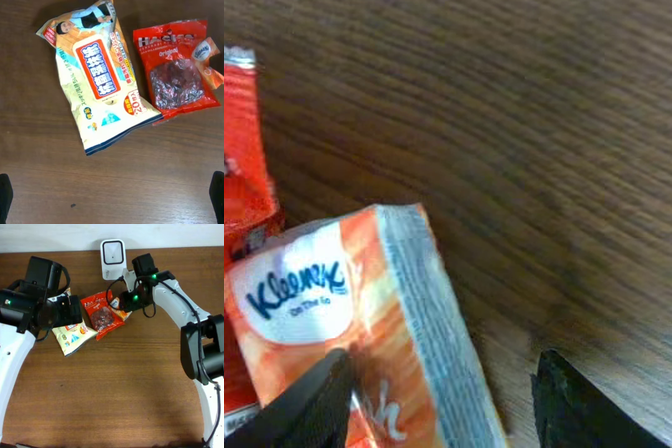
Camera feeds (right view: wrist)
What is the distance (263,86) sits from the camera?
126 millimetres

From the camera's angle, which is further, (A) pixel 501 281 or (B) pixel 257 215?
(A) pixel 501 281

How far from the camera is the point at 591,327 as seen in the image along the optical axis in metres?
0.104

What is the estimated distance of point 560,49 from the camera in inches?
4.04

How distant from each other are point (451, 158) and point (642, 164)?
1.90 inches

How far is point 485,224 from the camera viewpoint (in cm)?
11.0

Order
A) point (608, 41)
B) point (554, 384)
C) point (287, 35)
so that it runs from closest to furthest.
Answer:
1. point (554, 384)
2. point (608, 41)
3. point (287, 35)

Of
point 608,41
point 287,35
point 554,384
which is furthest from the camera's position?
point 287,35

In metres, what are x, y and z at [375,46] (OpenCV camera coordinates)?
(-0.021, -0.051, 0.116)

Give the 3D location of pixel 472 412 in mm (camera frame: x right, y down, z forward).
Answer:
(5, 41, 89)

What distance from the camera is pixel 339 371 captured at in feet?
0.272

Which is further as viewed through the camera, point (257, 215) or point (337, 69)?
point (337, 69)

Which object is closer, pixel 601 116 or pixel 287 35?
pixel 601 116

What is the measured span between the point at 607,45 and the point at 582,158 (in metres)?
0.028

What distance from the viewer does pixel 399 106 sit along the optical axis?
4.51 inches

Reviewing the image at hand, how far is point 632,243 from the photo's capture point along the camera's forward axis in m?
0.101

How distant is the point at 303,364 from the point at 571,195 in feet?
0.247

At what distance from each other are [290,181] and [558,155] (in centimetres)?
8.0

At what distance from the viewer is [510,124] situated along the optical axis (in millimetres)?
107

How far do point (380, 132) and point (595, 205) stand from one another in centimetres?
6.2

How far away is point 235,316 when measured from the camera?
92 mm

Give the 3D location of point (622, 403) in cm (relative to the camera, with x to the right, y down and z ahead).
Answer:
(4.4, 4.6, 10.3)

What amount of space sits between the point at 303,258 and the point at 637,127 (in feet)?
0.277
